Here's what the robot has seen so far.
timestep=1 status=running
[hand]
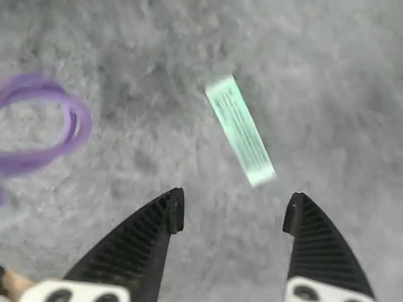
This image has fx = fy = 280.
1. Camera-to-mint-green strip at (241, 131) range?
0.165 m.
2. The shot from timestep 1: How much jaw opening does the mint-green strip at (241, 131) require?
I'd put it at 0.018 m.
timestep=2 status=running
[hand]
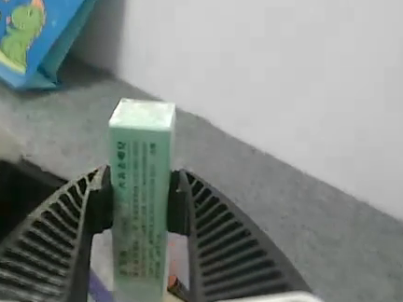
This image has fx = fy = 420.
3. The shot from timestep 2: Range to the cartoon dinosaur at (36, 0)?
Looks like 0.628 m.
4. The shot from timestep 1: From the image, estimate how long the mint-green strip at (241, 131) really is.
Maybe 0.068 m.
